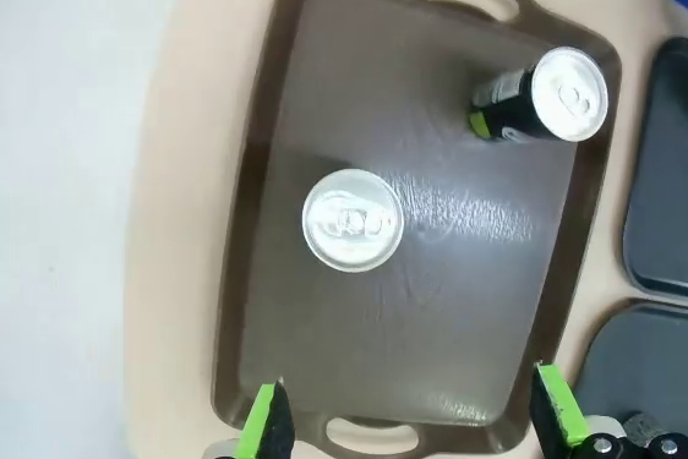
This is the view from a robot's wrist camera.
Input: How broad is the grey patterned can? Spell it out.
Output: two inches
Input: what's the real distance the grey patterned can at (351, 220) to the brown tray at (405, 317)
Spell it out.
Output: six inches
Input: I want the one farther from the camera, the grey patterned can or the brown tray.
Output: the brown tray
